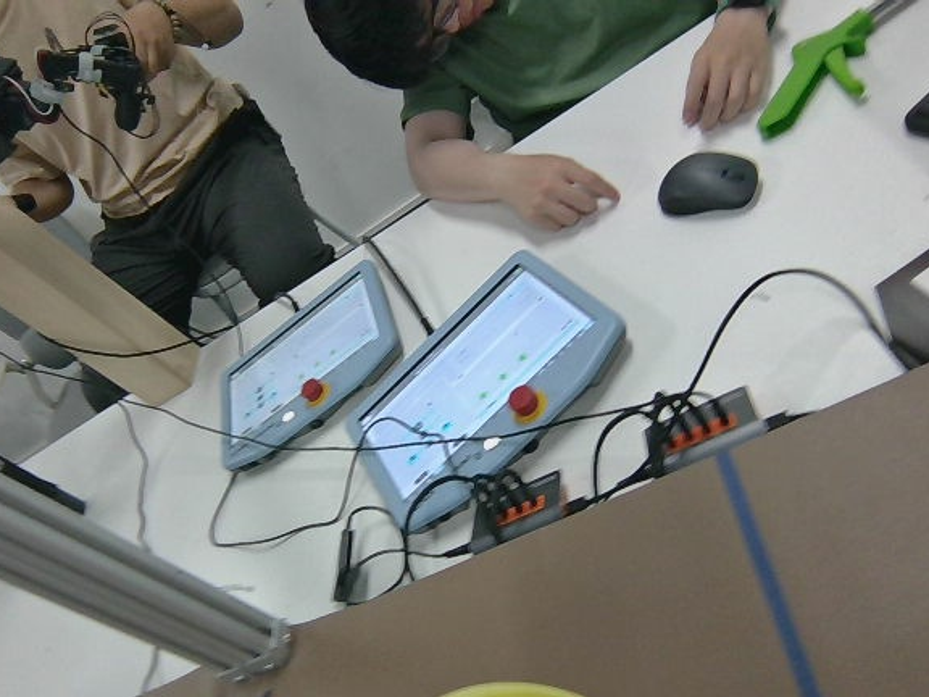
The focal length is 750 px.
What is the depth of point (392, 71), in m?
1.03
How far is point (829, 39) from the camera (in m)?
0.78
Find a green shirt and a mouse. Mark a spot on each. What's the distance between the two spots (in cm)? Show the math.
Green shirt: pixel (533, 57), depth ≈ 111.0 cm
Mouse: pixel (708, 181), depth ≈ 75.6 cm
Offset in the image plane ≈ 31.3 cm
Depth offset = 111.0 - 75.6 = 35.4 cm
Distance = √(offset in the image plane² + depth offset²) = √(31.3² + 35.4²) = 47.3 cm
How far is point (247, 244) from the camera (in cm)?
134.7
